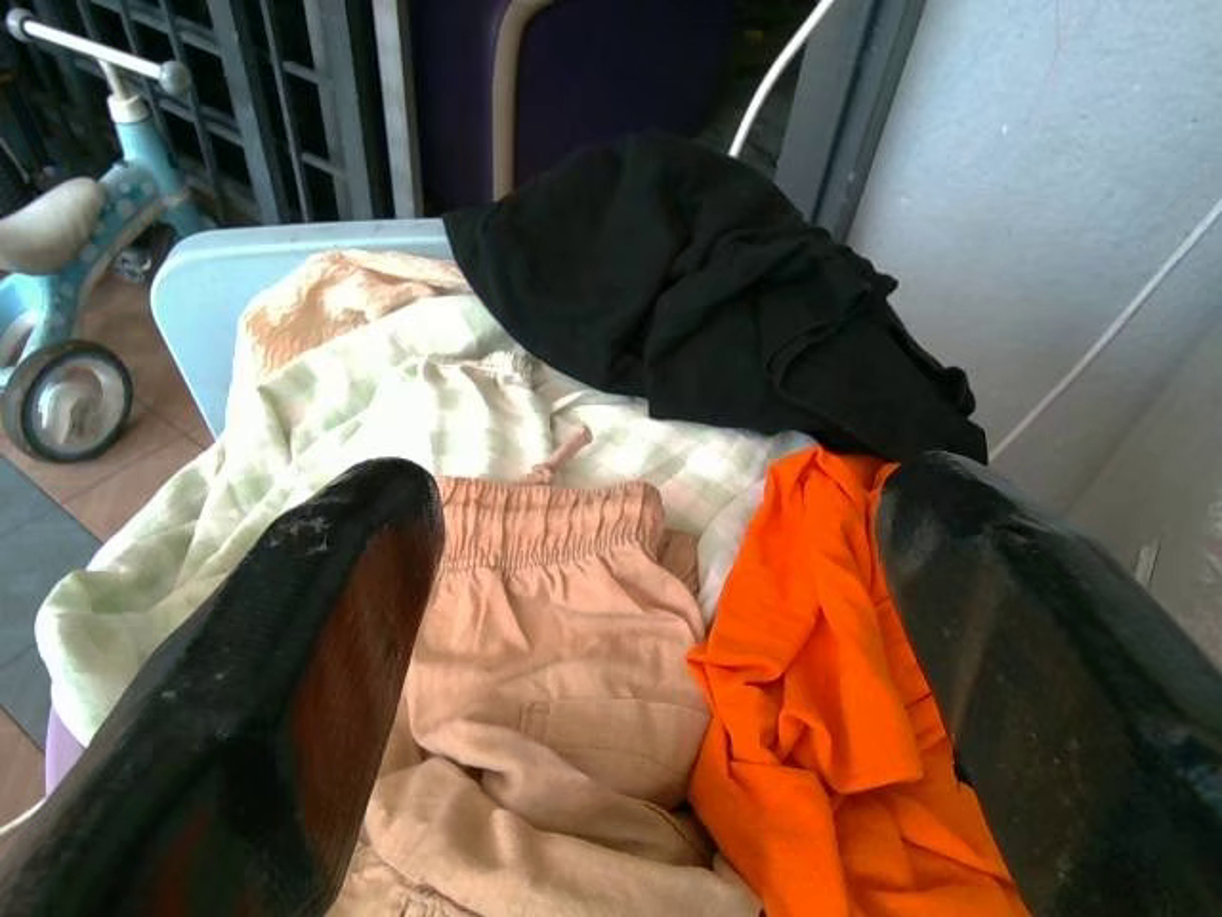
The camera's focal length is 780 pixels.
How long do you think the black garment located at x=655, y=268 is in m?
Looks like 0.239 m.
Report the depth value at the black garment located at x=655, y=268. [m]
Its depth is about 0.352 m.
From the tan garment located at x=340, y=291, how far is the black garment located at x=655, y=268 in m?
Roughly 0.157 m.
